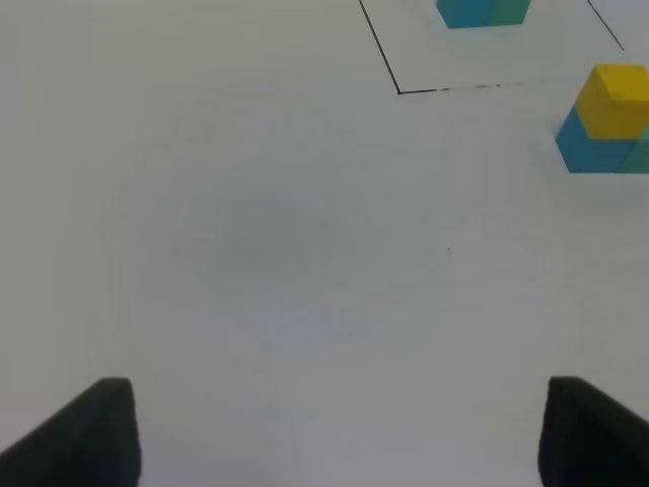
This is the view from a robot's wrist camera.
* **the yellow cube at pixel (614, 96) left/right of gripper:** right
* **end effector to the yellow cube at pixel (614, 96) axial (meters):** 0.349
